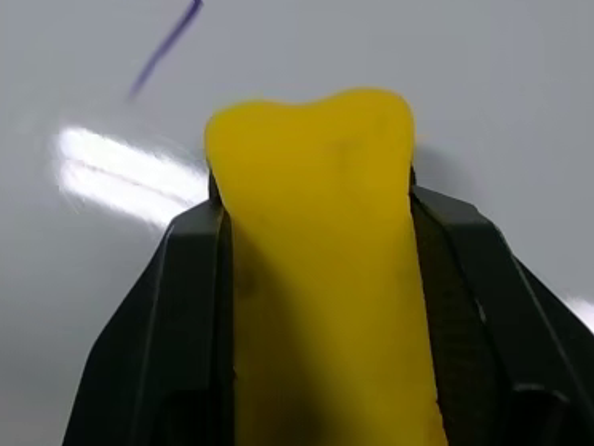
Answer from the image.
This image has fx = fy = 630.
Tell me how far into the scene point (438, 229) sits, measured from the camera. In inches, please.
3
Could you tell me how far apart point (471, 258) and point (114, 0) really are (inches)?
5
What's the camera's distance to point (398, 366) (inches)?
4
depth from camera for point (491, 278)
In inches, please.
3
Does point (471, 258) lie beyond 2 in of the camera?
yep
Tell me how far into the scene point (321, 427) sits, measured from the camera. In inches, please.
3
Depth reading at point (283, 235) (inches)?
4
